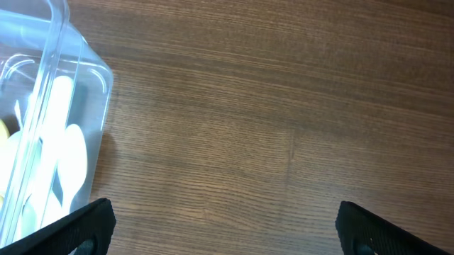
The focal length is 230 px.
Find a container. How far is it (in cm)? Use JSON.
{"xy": [50, 61], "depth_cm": 13.1}
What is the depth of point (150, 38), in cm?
23.9
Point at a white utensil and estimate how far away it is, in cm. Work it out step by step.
Location: (73, 155)
Edge pixels: (72, 125), (72, 199)
Size in pixels = 199 - 125 = 74 px
True size ≈ 6.5 cm
Distance = focal length * true size / size in pixels = 230 * 6.5 / 74 = 20.2 cm
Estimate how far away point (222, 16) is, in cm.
24.7
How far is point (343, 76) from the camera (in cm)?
24.4
